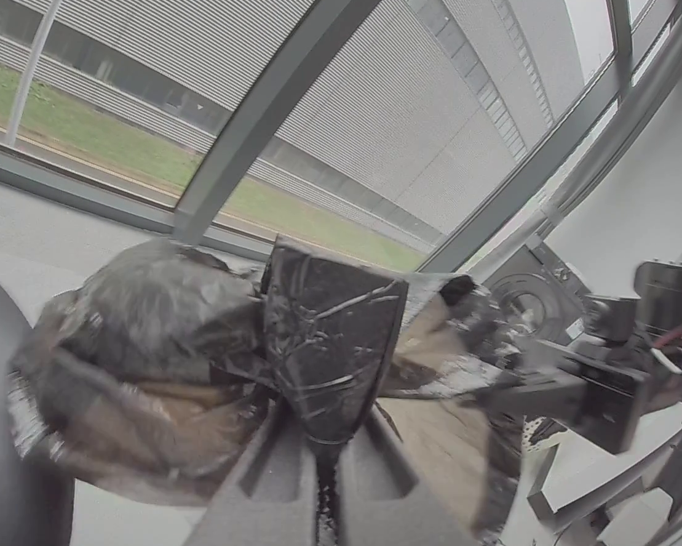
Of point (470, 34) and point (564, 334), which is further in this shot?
point (564, 334)

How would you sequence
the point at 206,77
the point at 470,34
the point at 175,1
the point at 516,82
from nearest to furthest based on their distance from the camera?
the point at 175,1 < the point at 206,77 < the point at 470,34 < the point at 516,82

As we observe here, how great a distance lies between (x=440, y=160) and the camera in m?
1.26

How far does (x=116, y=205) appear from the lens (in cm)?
76.0

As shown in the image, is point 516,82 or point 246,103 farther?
point 516,82

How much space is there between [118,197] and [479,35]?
1.27 meters

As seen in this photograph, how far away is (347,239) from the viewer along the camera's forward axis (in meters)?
1.43

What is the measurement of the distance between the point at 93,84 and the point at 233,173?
43.2 centimetres

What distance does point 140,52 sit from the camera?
1.781 ft

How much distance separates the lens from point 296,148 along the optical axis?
0.93 meters

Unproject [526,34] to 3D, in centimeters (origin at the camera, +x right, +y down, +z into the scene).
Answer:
(73.1, -86.3, 89.5)

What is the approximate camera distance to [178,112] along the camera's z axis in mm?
707

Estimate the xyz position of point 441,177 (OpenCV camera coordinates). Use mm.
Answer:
(458, -416, 1361)

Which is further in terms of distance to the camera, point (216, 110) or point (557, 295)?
point (557, 295)

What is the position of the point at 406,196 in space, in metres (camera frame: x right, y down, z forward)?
(0.290, -0.328, 1.360)

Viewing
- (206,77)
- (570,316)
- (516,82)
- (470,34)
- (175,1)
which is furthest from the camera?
(570,316)

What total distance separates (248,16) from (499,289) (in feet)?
5.67

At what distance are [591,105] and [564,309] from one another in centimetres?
110.6

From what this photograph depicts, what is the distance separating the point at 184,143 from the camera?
0.78 m

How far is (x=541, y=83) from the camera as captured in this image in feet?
3.77

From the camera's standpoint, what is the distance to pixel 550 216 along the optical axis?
1.73 m

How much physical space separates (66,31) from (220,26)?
371 mm

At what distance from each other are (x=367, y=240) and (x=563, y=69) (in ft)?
4.17
